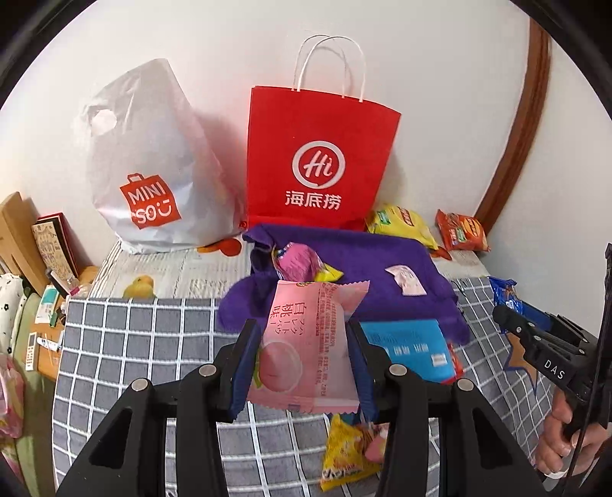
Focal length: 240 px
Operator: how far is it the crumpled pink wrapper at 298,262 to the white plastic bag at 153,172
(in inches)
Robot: It's about 9.5 inches.
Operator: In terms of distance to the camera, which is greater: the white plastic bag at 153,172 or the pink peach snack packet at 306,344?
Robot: It would be the white plastic bag.
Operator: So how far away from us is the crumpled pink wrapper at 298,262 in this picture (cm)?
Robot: It's 31.2 centimeters away.
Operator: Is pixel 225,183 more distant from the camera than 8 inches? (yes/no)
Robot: yes
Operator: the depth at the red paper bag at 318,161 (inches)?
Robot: Its depth is about 13.4 inches.
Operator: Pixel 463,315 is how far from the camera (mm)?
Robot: Somewhere near 349 millimeters.
